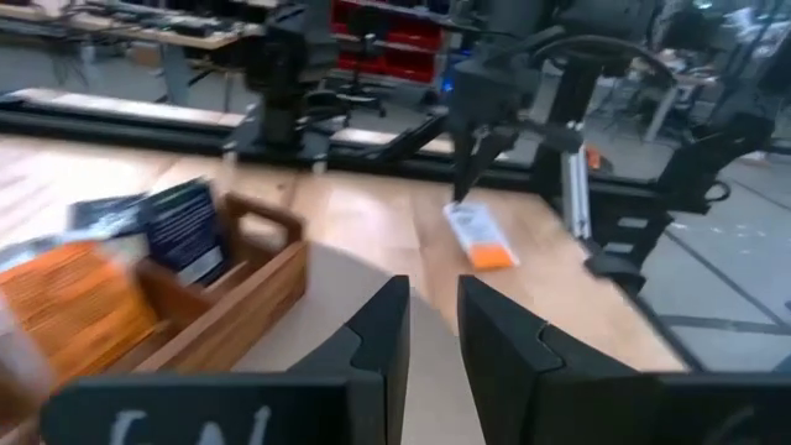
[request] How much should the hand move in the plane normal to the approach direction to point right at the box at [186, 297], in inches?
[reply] left by 5.3 inches, down by 2.5 inches
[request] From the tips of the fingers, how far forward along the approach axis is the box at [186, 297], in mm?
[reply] around 107 millimeters
